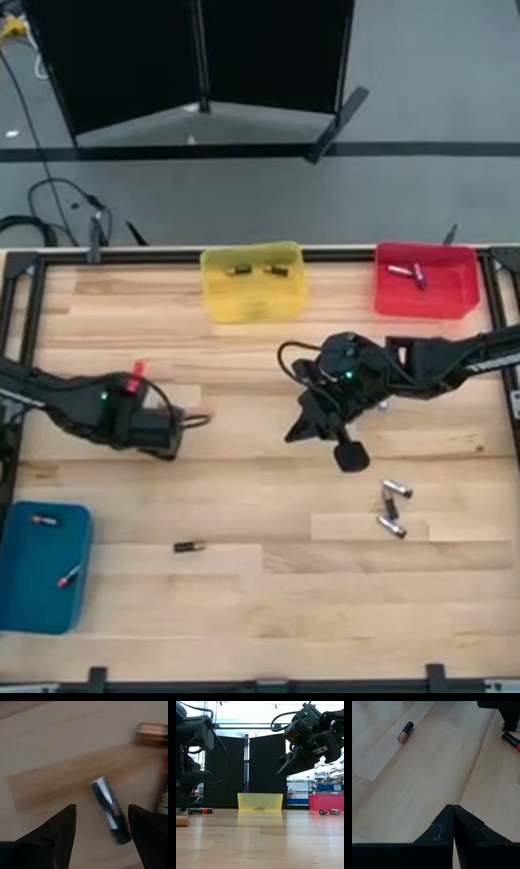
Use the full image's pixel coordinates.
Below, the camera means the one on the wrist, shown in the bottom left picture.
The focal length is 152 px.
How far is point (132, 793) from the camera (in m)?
0.117
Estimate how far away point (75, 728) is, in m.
0.115
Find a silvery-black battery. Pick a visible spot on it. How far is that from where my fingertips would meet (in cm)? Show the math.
Where the fingertips would meet: at (102, 812), depth: about 11.0 cm
Silvery-black battery: at (110, 809), depth: about 11.1 cm
Ahead = object depth - fingertip depth = 11.1 - 11.0 = 0.1 cm
Right of the fingertips: about 0.6 cm
Down from the fingertips: about -0.2 cm
Straight-line distance = sqrt(ahead^2 + right^2 + down^2) = sqrt(0.1^2 + 0.6^2 + (-0.2)^2) = 0.6 cm
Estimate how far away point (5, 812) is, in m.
0.118
